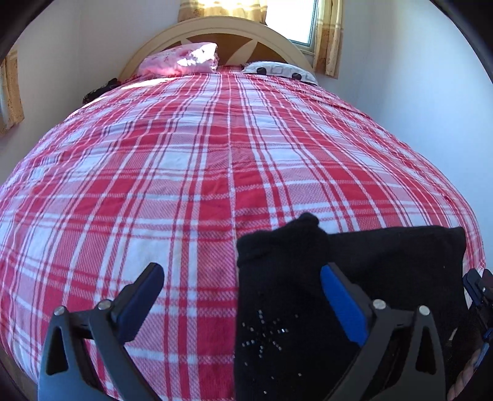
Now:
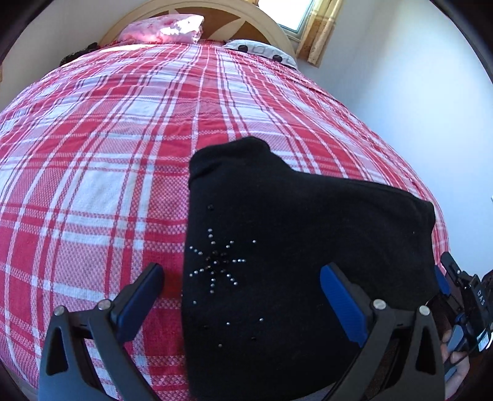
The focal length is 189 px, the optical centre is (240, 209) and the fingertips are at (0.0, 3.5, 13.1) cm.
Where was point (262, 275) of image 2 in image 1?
[303, 338]
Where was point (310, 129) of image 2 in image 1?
[342, 165]
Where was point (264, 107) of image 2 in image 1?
[295, 145]
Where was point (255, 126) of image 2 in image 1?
[290, 175]
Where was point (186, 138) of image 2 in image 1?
[224, 197]
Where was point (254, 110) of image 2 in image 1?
[286, 151]
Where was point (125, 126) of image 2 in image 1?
[161, 185]
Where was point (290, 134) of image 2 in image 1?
[324, 178]
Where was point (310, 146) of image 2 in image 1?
[345, 191]
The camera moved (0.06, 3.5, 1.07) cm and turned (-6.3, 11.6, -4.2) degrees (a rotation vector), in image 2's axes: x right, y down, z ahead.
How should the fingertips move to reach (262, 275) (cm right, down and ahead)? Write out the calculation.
Same point in image 1: (303, 338)
Lens distortion: too large to triangulate
Depth ~ 9.5 cm
Right of the camera ~ 1.1 cm
Down from the camera ~ 3.5 cm
Offset = (right, down, depth) - fingertips = (1.1, 3.5, 9.5) - (0.0, 3.5, 13.1) = (1.1, 0.0, -3.6) cm
Would closing now pinch that exact spot? maybe
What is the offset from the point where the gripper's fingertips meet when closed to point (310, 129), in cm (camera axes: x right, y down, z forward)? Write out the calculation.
Same point in image 1: (342, 165)
Lens distortion: too large to triangulate
Depth ~ 24.2 cm
Right of the camera ~ 10.0 cm
Down from the camera ~ -11.6 cm
Offset = (right, down, depth) - fingertips = (10.0, -11.6, 24.2) - (0.0, 3.5, 13.1) = (10.0, -15.1, 11.1) cm
Would closing now pinch that exact spot? no
